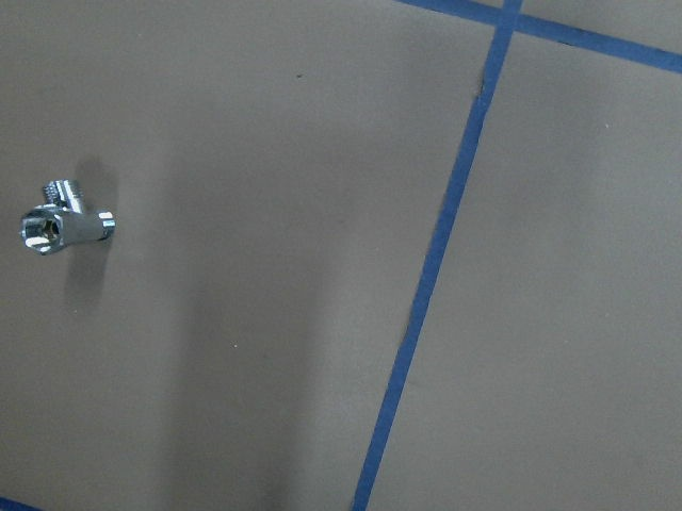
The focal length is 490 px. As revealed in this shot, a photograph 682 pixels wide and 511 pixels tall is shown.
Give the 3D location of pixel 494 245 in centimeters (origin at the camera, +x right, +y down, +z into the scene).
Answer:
(9.4, -0.5, 30.3)

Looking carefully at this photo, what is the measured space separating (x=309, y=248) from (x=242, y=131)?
0.084 meters

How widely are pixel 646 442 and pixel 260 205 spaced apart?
0.285m

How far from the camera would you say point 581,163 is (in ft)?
0.961

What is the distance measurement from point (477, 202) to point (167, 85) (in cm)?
20.5

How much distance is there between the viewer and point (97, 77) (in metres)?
0.310

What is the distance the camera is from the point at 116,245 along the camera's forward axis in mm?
322

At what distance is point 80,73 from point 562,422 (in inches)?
14.81

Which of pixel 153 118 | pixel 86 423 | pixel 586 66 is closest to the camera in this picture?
pixel 586 66

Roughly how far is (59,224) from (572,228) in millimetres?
293

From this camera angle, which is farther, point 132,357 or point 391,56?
point 132,357

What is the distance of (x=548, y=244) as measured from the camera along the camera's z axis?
300 mm

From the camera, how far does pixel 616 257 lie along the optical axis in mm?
298

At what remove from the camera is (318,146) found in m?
0.305

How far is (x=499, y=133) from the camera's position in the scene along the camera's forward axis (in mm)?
295

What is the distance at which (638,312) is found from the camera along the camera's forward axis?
300 mm

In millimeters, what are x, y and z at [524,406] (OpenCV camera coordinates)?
(116, 97, 313)

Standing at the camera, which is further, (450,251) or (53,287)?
(53,287)

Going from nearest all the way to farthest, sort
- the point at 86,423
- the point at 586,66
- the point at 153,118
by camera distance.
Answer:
1. the point at 586,66
2. the point at 153,118
3. the point at 86,423

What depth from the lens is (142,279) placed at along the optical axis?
323mm

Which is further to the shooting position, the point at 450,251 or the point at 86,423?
the point at 86,423

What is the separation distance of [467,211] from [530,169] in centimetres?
4.4

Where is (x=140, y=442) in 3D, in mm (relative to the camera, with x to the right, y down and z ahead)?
(-138, 129, 337)
